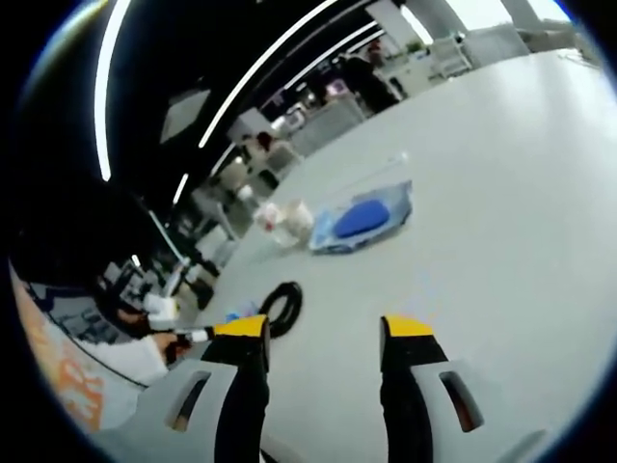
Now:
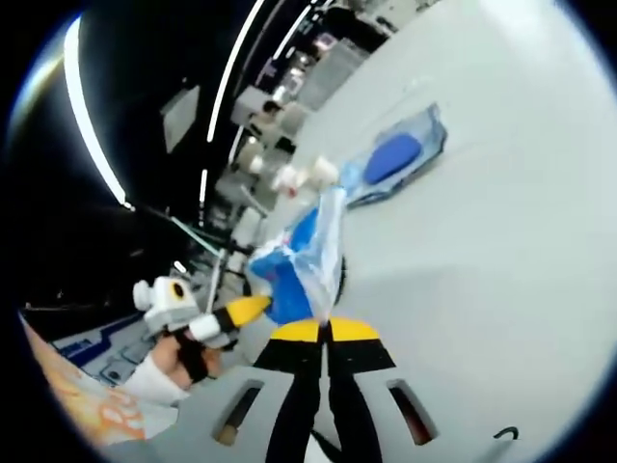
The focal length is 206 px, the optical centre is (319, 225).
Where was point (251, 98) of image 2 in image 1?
[251, 120]
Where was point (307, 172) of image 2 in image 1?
[286, 212]
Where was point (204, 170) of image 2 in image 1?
[186, 174]
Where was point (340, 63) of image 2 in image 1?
[344, 113]
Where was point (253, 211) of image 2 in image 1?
[221, 230]
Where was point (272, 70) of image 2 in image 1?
[279, 100]
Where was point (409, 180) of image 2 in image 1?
[372, 242]
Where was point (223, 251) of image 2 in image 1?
[187, 259]
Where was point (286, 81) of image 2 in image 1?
[289, 114]
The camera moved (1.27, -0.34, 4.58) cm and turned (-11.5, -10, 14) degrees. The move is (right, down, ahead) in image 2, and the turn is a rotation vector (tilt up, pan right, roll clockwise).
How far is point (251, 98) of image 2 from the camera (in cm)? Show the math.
In image 1: (251, 120)
Lens distortion: too large to triangulate
Estimated depth ≈ 397.8 cm
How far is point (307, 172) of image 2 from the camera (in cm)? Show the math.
In image 1: (286, 212)
Lens distortion: small
With the camera's turn undone = (286, 212) rotated by (11.5, 10, -14) degrees = (314, 174)
Shift in x = 314 - 307 = 7 px, too small to triangulate
Estimated depth ≈ 39.0 cm
